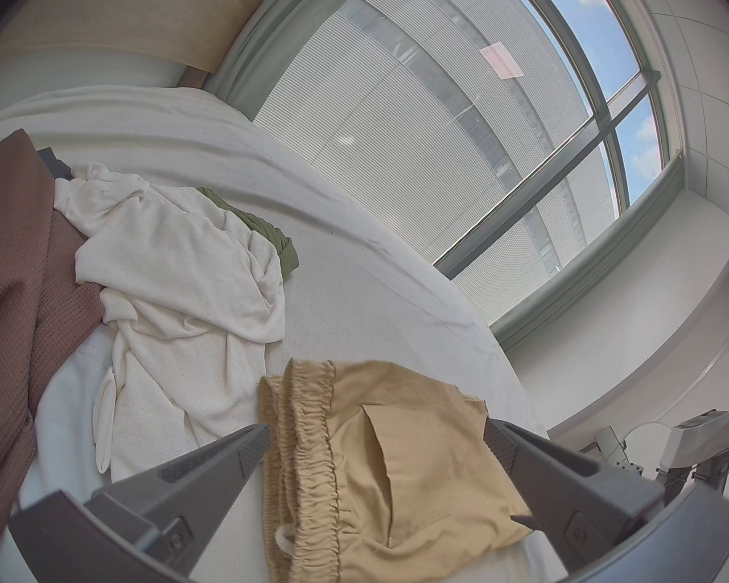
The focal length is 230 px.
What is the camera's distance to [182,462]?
0.147ft

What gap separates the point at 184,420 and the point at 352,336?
22.9 centimetres

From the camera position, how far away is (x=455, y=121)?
996 millimetres

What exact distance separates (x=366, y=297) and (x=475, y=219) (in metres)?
1.250

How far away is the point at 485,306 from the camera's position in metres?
1.618

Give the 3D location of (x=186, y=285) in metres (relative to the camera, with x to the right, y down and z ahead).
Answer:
(-0.122, -0.006, 0.135)

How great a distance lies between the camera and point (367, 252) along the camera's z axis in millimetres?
577

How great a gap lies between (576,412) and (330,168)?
2331 mm

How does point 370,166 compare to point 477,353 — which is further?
point 370,166

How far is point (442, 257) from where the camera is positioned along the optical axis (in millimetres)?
1470

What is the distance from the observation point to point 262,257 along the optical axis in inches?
8.91

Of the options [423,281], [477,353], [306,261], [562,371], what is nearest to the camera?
[306,261]

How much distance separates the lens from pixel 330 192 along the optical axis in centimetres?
77.2

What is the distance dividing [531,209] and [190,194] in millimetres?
1608

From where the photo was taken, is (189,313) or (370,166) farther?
(370,166)

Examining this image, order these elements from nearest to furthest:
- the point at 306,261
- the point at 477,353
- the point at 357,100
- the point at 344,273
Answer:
the point at 306,261 < the point at 344,273 < the point at 477,353 < the point at 357,100

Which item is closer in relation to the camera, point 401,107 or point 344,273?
point 344,273

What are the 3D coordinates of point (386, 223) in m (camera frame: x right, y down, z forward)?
(0.122, -0.388, 1.281)

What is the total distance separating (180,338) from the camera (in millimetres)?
120

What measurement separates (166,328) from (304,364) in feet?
0.305

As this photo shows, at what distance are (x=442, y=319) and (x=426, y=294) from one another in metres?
0.104

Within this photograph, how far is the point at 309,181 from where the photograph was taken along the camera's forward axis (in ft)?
2.238

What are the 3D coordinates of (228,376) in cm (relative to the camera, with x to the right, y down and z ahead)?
(-8.9, 5.4, 13.1)
